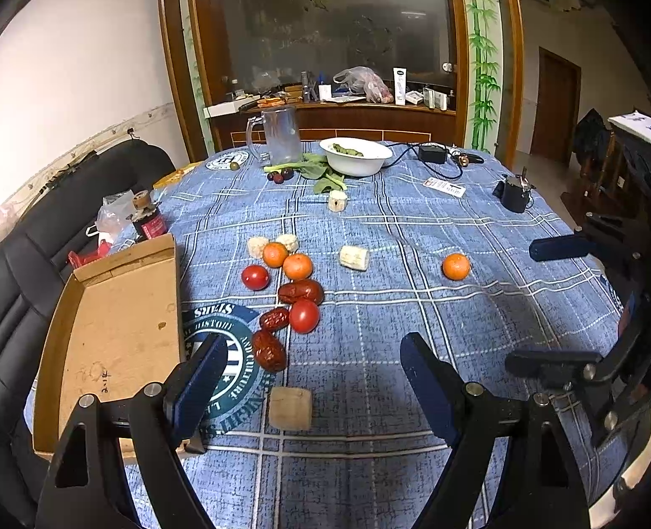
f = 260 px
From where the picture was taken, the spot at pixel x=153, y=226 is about 37.9 cm away.
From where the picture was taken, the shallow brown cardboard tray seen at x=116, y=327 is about 23.9 cm away.
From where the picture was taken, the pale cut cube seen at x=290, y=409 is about 16.5 cm away.
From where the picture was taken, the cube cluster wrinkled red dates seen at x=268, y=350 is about 20.9 cm away.
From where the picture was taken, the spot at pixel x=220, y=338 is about 10.4 cm away.
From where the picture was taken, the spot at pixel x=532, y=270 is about 28.1 cm away.
